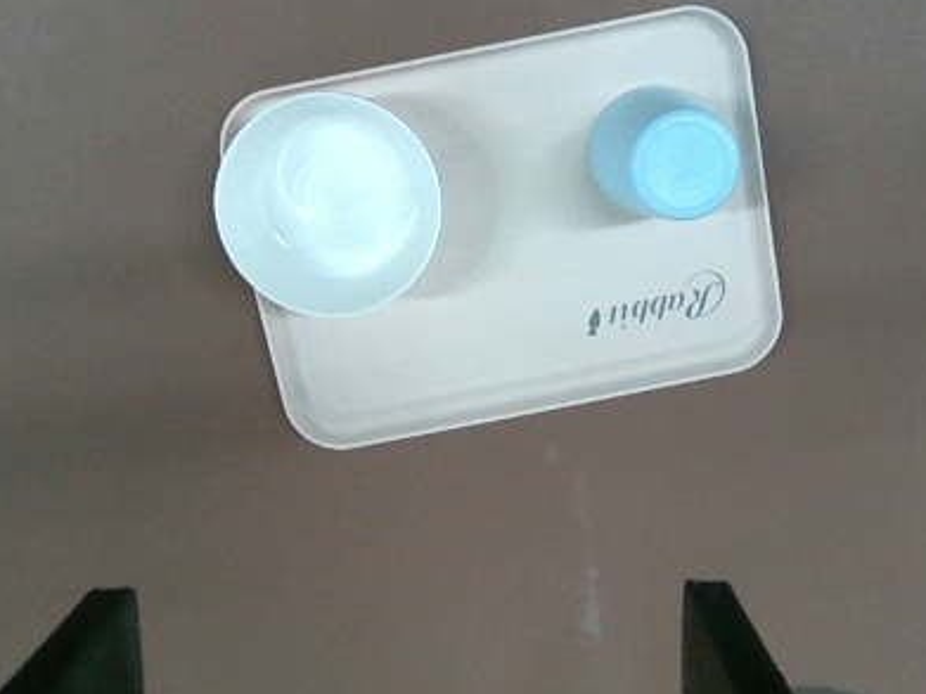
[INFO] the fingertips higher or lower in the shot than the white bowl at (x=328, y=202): lower
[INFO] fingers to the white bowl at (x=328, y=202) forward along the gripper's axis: 363 mm
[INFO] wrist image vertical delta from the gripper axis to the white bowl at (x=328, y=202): up: 60 mm
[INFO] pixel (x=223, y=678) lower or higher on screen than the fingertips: lower
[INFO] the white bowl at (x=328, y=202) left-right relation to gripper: left
